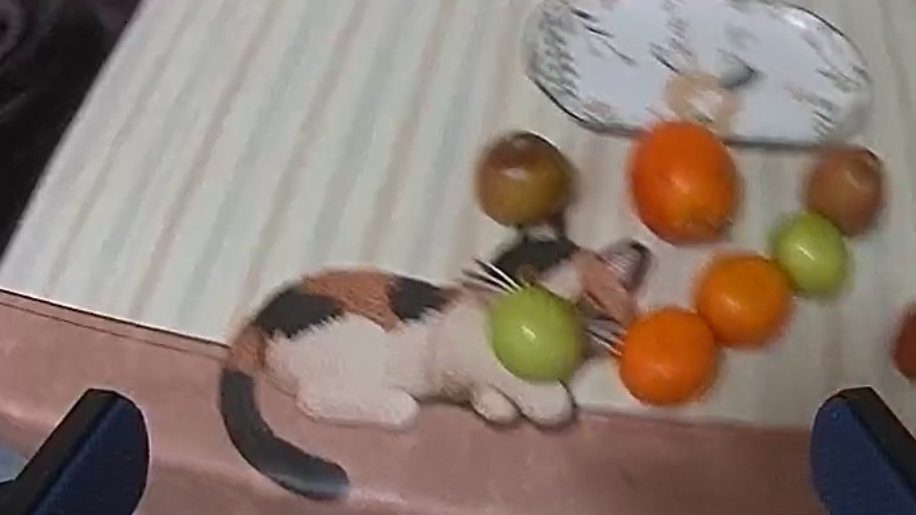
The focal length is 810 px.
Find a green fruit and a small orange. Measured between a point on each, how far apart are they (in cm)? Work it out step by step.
Green fruit: at (534, 329), depth ≈ 47.3 cm
Small orange: at (686, 185), depth ≈ 50.9 cm
Difference in the image plane ≈ 13.1 cm
Depth difference = 50.9 - 47.3 = 3.6 cm
Distance = √(difference in the image plane² + depth difference²) = √(13.1² + 3.6²) = 13.6 cm
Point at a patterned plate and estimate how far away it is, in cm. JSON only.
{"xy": [768, 74], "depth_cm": 63.2}
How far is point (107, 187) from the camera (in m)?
0.610
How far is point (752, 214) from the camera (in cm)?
56.1
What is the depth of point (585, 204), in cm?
57.7
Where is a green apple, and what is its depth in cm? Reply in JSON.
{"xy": [811, 246], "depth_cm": 49.3}
